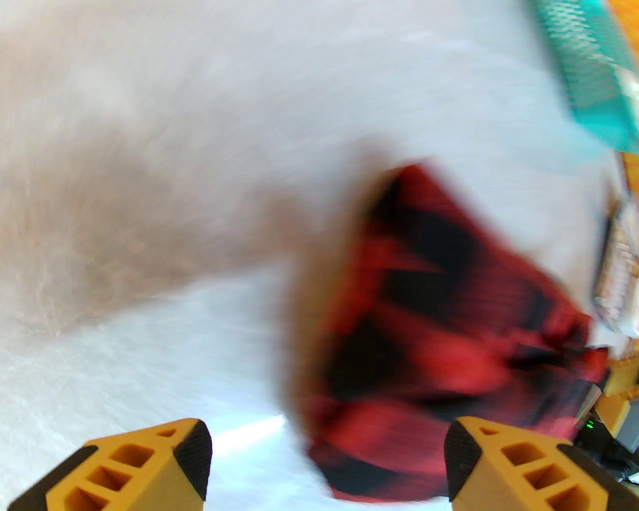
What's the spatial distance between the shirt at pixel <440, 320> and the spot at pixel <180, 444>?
11.5 cm
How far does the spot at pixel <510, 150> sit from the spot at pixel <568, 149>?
12.9 cm
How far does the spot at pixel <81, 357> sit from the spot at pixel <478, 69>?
33.7 cm
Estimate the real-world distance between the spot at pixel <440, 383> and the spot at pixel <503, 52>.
29.9 cm
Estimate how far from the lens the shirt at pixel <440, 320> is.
14.0 cm
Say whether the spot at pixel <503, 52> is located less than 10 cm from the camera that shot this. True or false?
false
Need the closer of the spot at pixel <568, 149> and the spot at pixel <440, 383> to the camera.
the spot at pixel <440, 383>
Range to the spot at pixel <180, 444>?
6.8 cm
